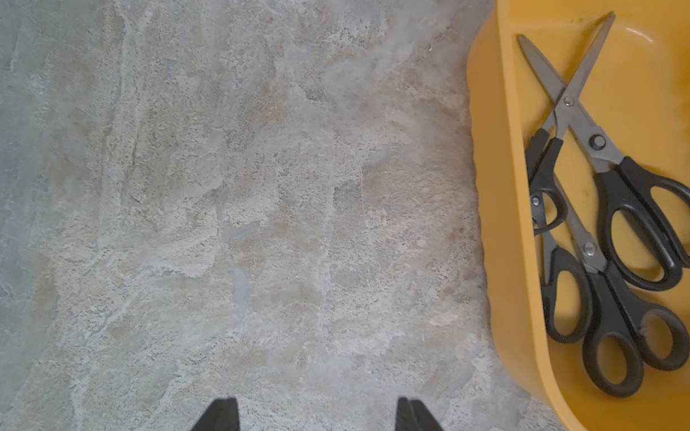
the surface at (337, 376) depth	22 cm
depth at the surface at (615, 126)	26 cm
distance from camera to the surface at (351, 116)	24 cm
